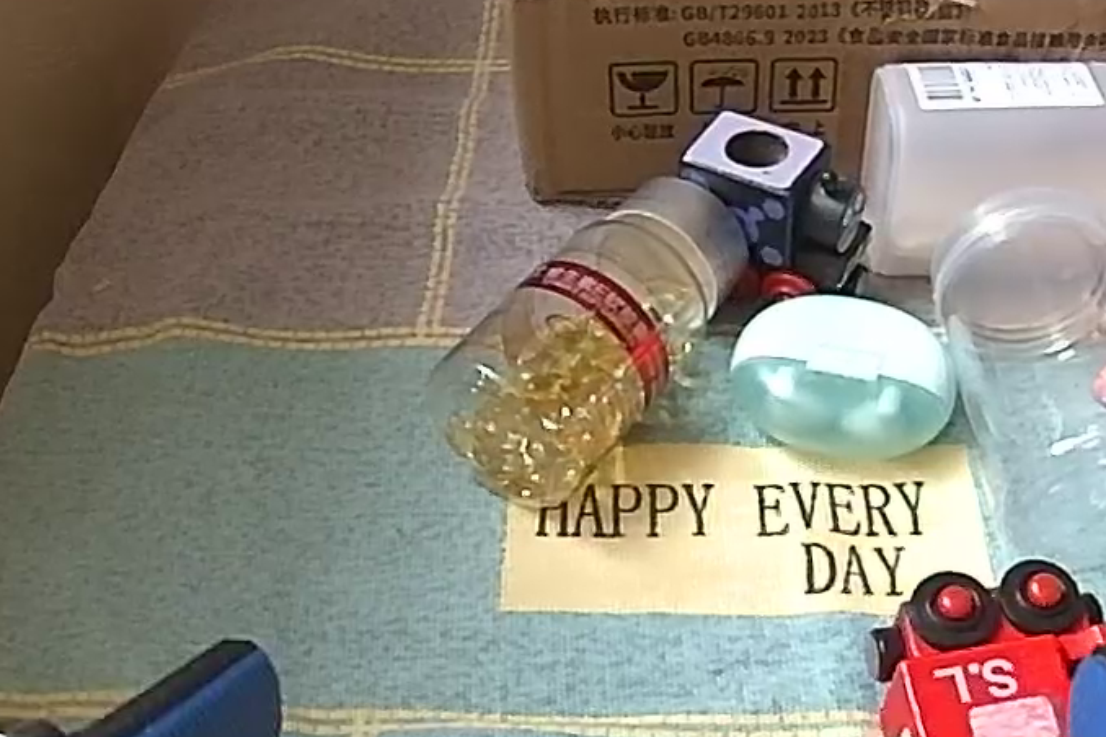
When the red toy train is pulled away from the dark dice-like cube near (752,170), which side of the red toy train goes first, left or right?
Right.
If you scanned the image starting at its left edge, which would you reach last, the capsule bottle near (568,354) or the dark dice-like cube near (752,170)?
The dark dice-like cube.
Interpolating halfway from the red toy train toward the capsule bottle near (568,354), is the new point to the right or left of where you started?
Left.
To protect a centred gripper from the white container near (1018,160), on which side should a bumper pad go, left or right?
Right.
Drag the mint case near (845,382) horizontally toward the nearest side edge of the frame. Which of its sides is at the back, right or left?
Left.
